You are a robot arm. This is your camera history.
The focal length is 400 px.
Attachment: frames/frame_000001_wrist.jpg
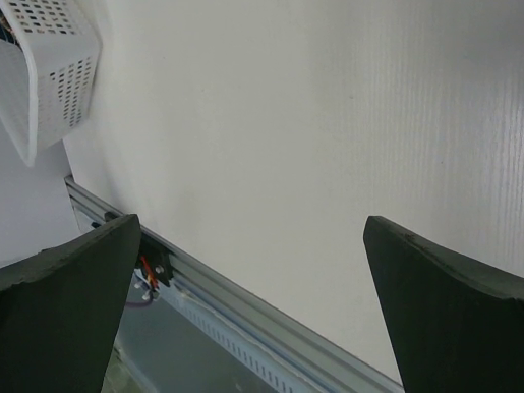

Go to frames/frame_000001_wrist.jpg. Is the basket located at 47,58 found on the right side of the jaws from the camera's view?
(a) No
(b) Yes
a
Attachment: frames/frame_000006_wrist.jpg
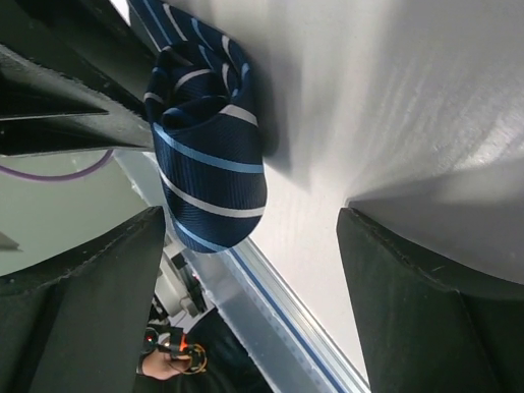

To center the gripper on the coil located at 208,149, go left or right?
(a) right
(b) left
b
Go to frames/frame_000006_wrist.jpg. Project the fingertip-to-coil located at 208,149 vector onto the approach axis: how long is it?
1.1 centimeters
